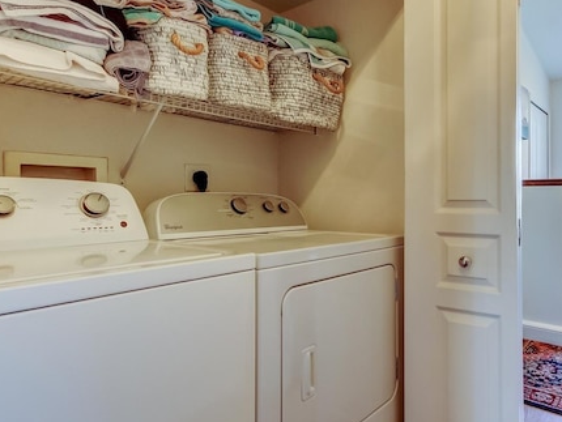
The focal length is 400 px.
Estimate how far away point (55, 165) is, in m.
1.299
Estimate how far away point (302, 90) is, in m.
1.576
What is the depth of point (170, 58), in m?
1.206
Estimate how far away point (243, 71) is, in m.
1.391
